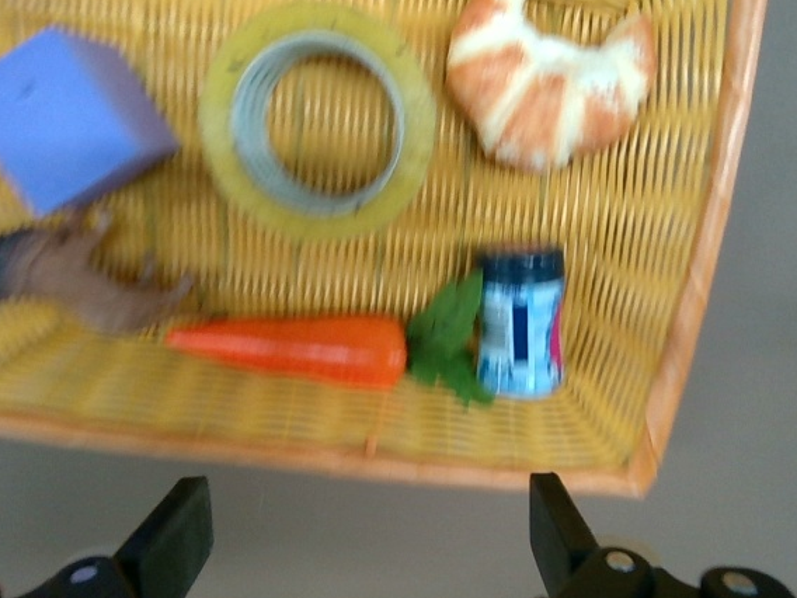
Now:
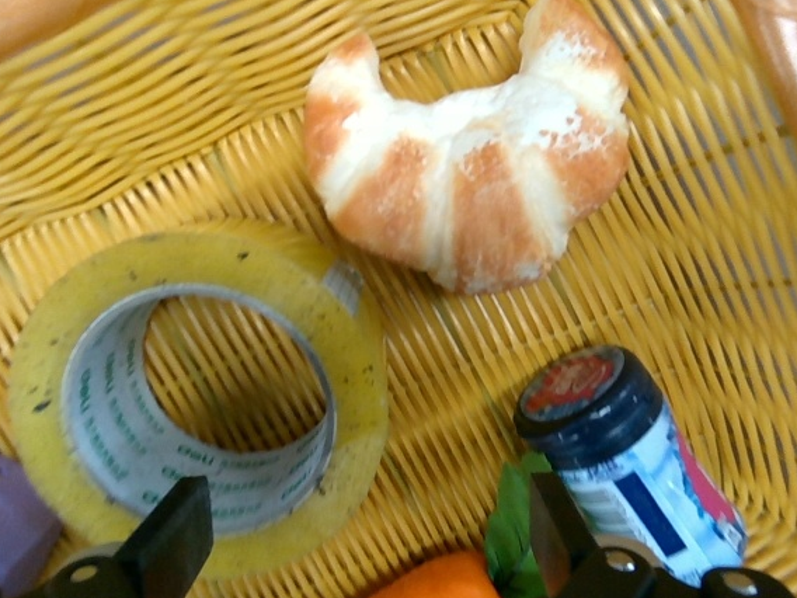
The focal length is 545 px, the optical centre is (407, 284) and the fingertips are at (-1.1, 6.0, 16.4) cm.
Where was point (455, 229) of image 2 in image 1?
[516, 109]
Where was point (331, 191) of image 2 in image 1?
[462, 50]
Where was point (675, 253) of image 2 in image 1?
[618, 209]
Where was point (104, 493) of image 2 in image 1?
[233, 142]
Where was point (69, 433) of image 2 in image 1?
[236, 95]
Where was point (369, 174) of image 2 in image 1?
[490, 52]
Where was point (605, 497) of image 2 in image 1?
[502, 312]
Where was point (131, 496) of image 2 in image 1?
[243, 155]
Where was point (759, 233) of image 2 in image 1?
[666, 216]
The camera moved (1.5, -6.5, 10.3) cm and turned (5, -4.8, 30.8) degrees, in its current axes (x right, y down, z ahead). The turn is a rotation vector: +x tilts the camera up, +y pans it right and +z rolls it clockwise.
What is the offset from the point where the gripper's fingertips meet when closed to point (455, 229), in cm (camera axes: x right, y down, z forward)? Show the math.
In image 1: (516, 109)
Lens distortion: small
Without the rotation = (516, 109) rotated by (-5, 4.8, -30.8) degrees = (466, 114)
Parallax in y = 114 − 229 = -115 px
Pixels from centre = 114 − 284 = -170 px
Depth = (focal length × move down − pixels from centre × move ahead) ÷ parallax = (545 × (-6.5) − (-170) × 10.3) ÷ (-115) = (-3542.5 − (-1751)) ÷ (-115) = -1791.5 ÷ (-115) = 15.6 cm
Right of the camera = (x − centre x) × depth ÷ focal length = (455 − 407) × 15.6 ÷ 545 = 1.4 cm
Down from the camera = (y − centre y) × depth ÷ focal length = (229 − 284) × 15.6 ÷ 545 = -1.6 cm
Offset = (right, down, depth) − fingertips = (1.4, -1.6, 15.6) − (-1.1, 6.0, 16.4) = (2.5, -7.6, -0.8) cm
Is that point where the fingertips would close? no
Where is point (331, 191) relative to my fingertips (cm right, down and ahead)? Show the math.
In image 1: (462, 50)
Lens distortion: small
Without the rotation = (462, 50) rotated by (-5, 4.8, -30.8) degrees = (392, 95)
Parallax in y = 95 − 191 = -96 px
Pixels from centre = 95 − 284 = -189 px
Depth = (focal length × move down − pixels from centre × move ahead) ÷ parallax = (545 × (-6.5) − (-189) × 10.3) ÷ (-96) = (-3542.5 − (-1946.7)) ÷ (-96) = -1595.8 ÷ (-96) = 16.6 cm
Right of the camera = (x − centre x) × depth ÷ focal length = (331 − 407) × 16.6 ÷ 545 = -2.3 cm
Down from the camera = (y − centre y) × depth ÷ focal length = (191 − 284) × 16.6 ÷ 545 = -2.8 cm
Offset = (right, down, depth) − fingertips = (-2.3, -2.8, 16.6) − (-1.1, 6.0, 16.4) = (-1.2, -8.8, 0.2) cm
Is that point where the fingertips would close? no
